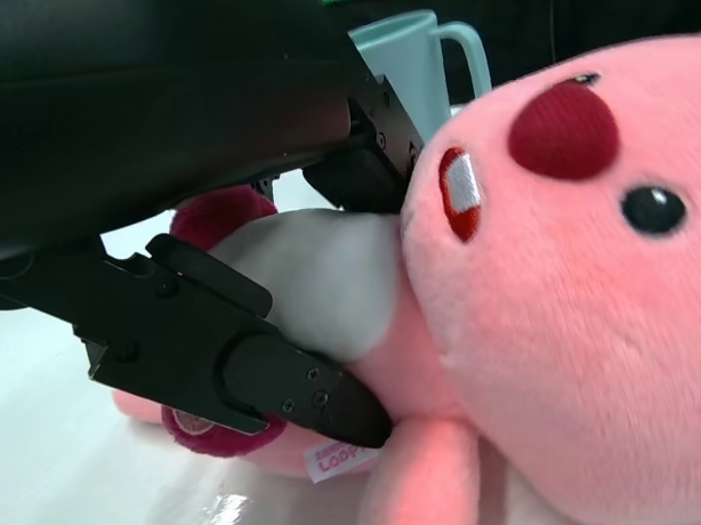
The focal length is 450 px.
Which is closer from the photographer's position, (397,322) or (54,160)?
(54,160)

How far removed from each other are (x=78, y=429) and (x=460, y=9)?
66.2 centimetres

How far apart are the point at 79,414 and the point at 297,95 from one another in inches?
7.96

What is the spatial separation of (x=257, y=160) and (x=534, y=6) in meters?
0.694

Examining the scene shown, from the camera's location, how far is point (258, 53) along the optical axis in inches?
2.82

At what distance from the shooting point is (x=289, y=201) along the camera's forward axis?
0.351 metres

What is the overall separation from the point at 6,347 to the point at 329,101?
0.995 ft

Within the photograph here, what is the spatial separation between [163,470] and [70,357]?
4.86 inches

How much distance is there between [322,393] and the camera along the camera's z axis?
9.8 centimetres

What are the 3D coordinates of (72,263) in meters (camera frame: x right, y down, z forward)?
(-0.042, 0.000, 0.069)

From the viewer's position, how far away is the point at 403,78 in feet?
0.836

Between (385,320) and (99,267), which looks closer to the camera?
(99,267)

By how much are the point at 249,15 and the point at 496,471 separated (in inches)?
5.09

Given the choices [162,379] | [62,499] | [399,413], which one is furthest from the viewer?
[62,499]

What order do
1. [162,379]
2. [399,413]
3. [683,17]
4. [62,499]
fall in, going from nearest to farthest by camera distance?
[162,379]
[399,413]
[62,499]
[683,17]

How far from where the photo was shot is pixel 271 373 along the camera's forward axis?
0.091m

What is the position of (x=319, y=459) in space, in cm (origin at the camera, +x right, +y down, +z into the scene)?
(-0.8, 5.1, 11.6)

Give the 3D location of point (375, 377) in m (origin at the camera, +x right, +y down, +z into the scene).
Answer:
(0.006, 0.027, 0.105)

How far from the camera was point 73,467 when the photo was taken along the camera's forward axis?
0.605ft

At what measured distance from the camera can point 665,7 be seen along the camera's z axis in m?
0.575

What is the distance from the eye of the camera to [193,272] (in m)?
0.086

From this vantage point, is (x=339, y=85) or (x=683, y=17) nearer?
(x=339, y=85)

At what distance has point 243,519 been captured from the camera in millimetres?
143
